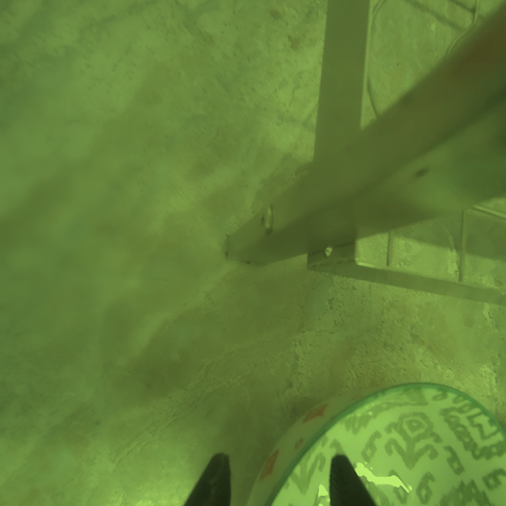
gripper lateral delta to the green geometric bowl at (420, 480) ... 0.07 m right
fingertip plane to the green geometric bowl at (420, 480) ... 0.04 m
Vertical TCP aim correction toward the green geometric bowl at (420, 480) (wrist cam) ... down
